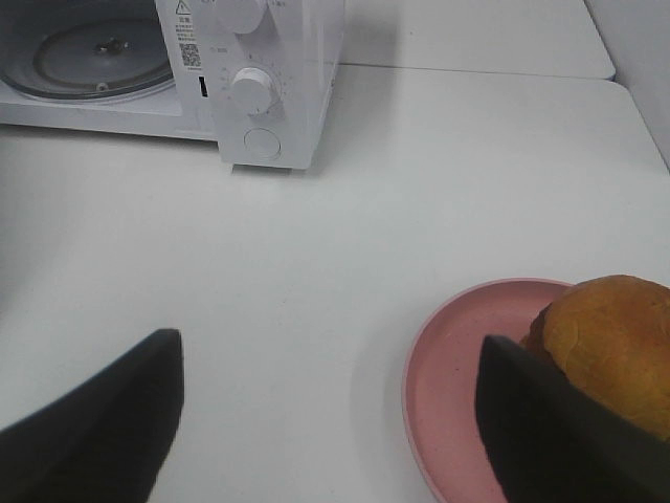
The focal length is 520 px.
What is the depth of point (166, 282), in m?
0.447
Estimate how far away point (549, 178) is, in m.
0.522
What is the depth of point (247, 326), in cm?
41.3
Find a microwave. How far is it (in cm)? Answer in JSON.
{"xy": [236, 73], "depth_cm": 45.6}
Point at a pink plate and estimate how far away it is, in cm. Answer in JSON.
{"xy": [500, 308], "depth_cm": 40.0}
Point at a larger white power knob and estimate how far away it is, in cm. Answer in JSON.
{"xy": [252, 88], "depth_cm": 44.8}
